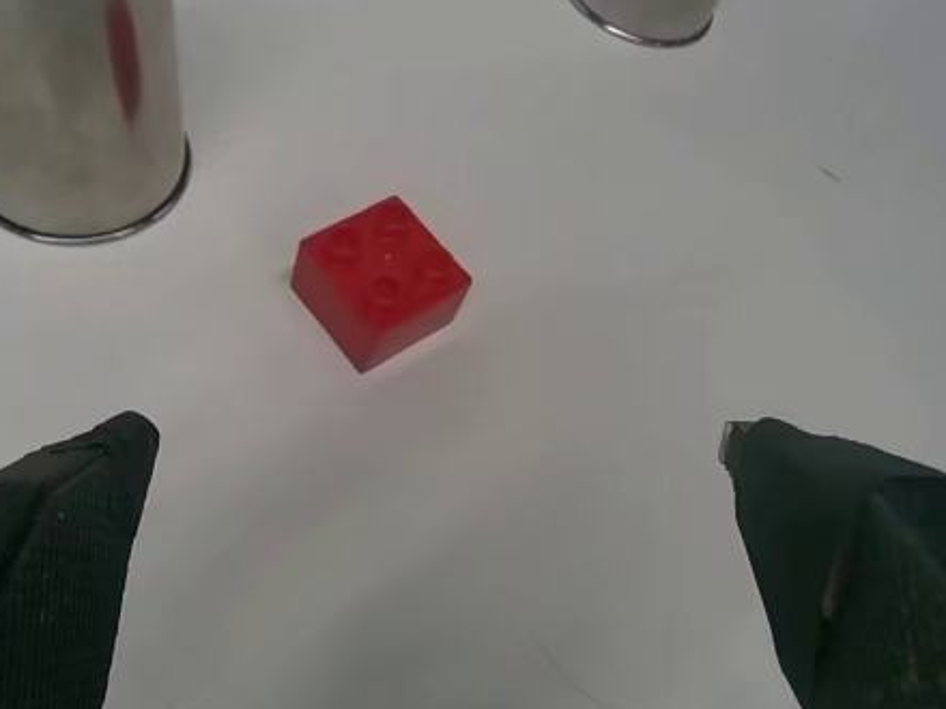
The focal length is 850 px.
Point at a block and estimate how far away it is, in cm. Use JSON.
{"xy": [381, 282], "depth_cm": 20.9}
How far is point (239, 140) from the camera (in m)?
0.247
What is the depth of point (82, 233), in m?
0.221
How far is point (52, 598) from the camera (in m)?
0.071
